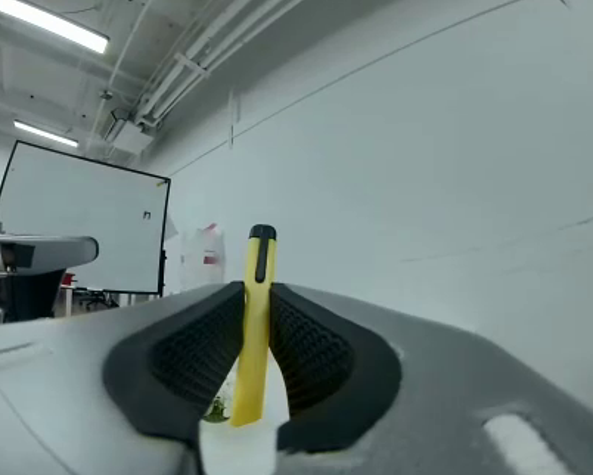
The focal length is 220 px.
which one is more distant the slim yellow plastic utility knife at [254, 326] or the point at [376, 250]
the point at [376, 250]
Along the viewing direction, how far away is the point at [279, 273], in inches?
52.0 inches
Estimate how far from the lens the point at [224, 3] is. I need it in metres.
1.318 metres
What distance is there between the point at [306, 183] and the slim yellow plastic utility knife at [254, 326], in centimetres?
118.9 centimetres
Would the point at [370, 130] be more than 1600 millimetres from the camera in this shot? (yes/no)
no
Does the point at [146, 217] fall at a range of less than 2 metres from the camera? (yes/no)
yes
